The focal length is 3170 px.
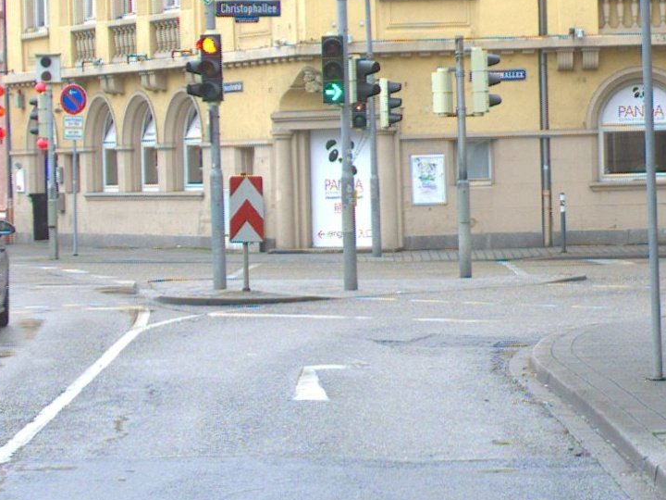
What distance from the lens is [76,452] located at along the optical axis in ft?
56.1

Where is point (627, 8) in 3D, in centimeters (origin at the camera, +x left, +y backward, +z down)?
(-530, -5690, -432)

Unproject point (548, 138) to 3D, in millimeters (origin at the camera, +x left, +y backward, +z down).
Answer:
(-3893, -57219, -2001)

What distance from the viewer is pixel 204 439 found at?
17807 millimetres

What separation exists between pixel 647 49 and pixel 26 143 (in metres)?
20.4

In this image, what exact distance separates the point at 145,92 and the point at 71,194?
5.48 metres

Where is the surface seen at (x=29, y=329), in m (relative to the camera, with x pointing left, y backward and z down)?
(2.79, -29.33, 0.72)

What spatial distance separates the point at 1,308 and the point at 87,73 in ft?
104

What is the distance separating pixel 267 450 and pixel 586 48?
133 feet

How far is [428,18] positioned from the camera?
187ft

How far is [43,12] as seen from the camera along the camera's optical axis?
2801 inches

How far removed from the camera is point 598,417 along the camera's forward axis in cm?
1967

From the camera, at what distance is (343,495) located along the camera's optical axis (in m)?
15.4

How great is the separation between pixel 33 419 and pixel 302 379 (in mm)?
4140

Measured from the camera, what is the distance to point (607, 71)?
57.2 metres

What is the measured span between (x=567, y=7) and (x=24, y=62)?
1941 centimetres

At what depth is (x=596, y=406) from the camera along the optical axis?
20.4 m

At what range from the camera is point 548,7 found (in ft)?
187
